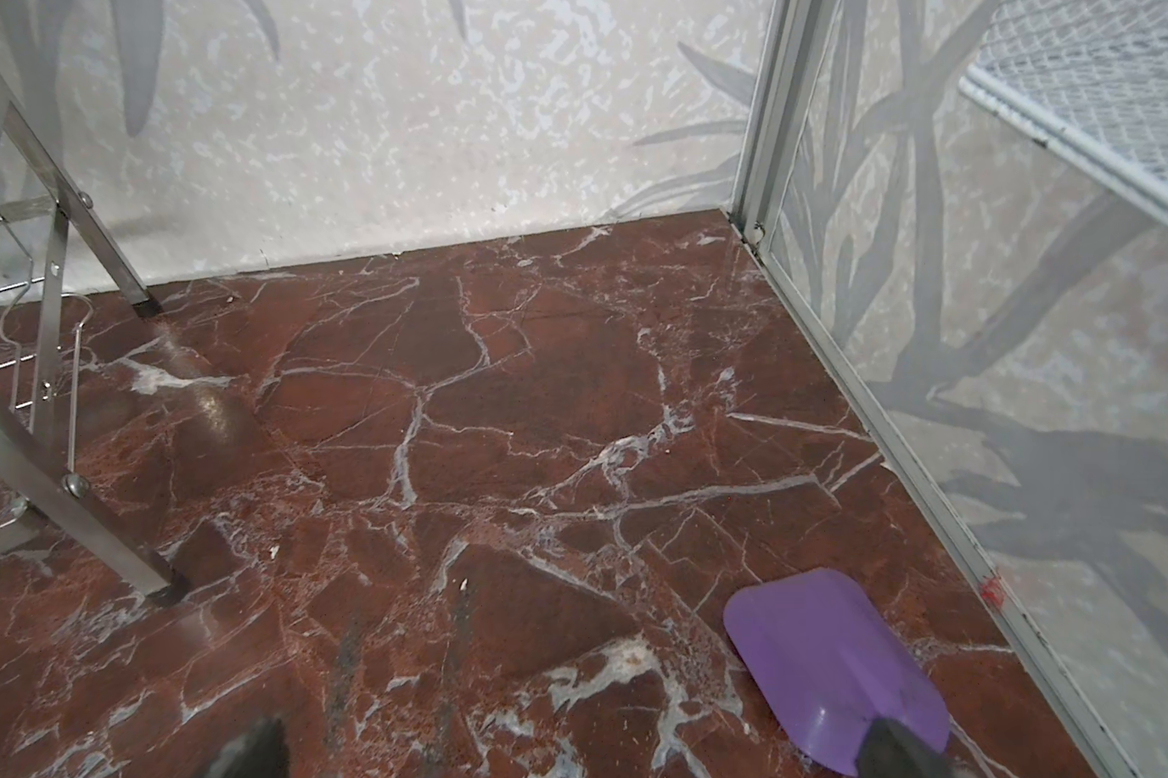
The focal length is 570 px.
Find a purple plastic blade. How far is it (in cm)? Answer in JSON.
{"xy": [832, 669], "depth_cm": 24.2}
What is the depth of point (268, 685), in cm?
25.9
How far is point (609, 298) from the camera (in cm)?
42.3
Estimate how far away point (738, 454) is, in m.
0.34
